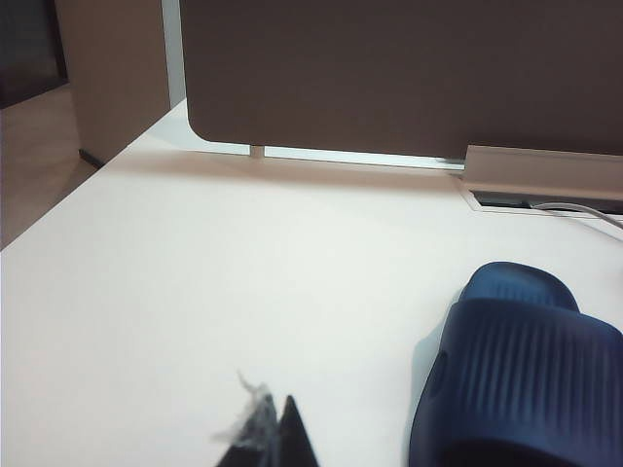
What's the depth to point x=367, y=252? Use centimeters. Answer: 47cm
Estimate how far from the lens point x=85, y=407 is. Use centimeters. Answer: 27cm
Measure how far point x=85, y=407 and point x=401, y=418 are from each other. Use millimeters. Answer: 198mm
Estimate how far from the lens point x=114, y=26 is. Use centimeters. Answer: 145cm
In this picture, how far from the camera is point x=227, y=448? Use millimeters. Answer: 257mm
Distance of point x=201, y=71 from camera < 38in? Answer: yes
